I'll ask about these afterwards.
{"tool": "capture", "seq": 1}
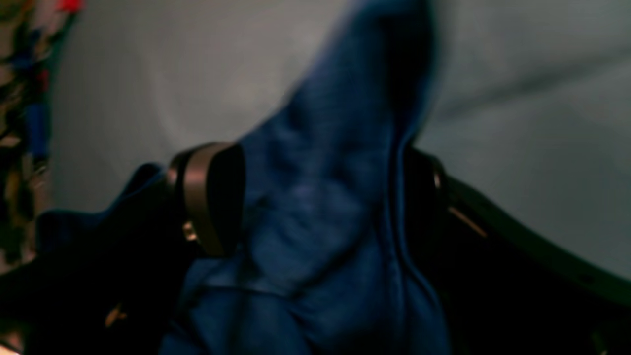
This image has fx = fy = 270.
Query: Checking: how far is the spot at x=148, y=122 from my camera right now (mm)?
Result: 226
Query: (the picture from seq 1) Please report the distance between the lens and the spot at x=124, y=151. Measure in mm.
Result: 255
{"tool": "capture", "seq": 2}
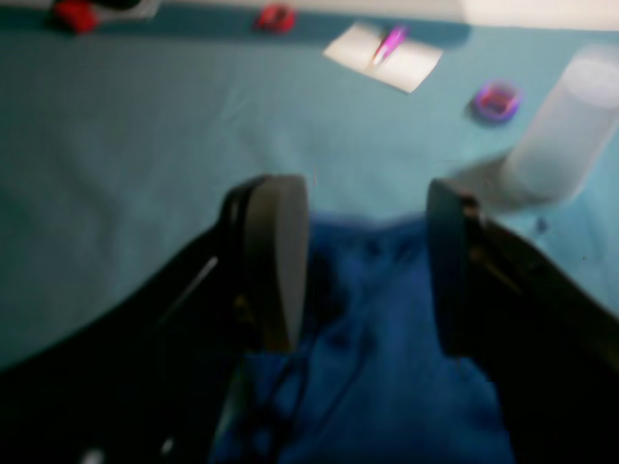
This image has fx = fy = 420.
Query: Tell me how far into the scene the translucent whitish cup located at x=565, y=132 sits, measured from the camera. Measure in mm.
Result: 346
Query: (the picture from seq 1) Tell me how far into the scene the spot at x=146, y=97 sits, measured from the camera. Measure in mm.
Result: 225
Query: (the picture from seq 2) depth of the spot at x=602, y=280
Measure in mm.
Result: 340
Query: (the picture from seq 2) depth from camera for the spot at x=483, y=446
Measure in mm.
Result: 283
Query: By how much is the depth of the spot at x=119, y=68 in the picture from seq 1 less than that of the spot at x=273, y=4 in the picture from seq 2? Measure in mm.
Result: 320
